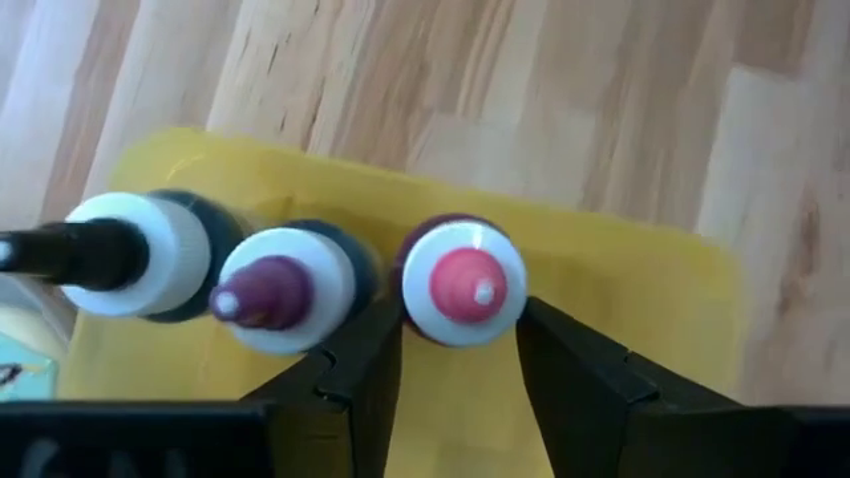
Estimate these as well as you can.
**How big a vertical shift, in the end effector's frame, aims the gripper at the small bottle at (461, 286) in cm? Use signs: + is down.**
-1.9

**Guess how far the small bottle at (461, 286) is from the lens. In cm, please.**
8.4

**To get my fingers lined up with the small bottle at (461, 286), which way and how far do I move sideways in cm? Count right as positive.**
-0.4

